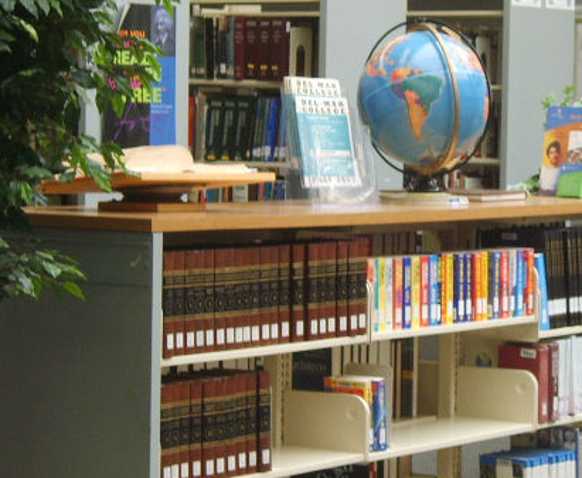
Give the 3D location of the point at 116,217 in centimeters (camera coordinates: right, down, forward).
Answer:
(-44, -6, 429)

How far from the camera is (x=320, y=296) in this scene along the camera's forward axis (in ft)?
15.5

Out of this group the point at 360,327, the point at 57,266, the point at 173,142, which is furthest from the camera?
the point at 173,142

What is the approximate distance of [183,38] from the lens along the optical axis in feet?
25.9

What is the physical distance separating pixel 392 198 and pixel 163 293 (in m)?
1.37

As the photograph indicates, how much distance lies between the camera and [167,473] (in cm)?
432

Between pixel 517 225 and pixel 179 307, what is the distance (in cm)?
178

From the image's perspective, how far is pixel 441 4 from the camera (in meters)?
21.6

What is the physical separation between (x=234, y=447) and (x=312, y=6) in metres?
13.1

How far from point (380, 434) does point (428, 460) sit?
6.04ft

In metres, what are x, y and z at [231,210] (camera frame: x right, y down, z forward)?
(-0.17, -0.08, 4.75)

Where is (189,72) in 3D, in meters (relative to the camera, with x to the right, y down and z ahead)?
(-0.51, -0.83, 8.46)

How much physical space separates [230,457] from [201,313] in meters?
0.41

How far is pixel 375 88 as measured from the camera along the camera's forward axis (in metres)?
5.27

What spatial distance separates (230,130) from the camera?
28.7 ft

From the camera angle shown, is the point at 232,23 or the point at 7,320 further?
the point at 232,23

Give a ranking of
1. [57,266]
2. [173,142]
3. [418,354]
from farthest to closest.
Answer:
1. [173,142]
2. [418,354]
3. [57,266]

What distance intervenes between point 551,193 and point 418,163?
0.78m

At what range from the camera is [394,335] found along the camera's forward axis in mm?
4967

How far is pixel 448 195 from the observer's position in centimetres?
533

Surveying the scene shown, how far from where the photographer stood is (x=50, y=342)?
446 cm

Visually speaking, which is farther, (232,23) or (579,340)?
(232,23)

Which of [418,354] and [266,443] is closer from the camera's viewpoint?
[266,443]
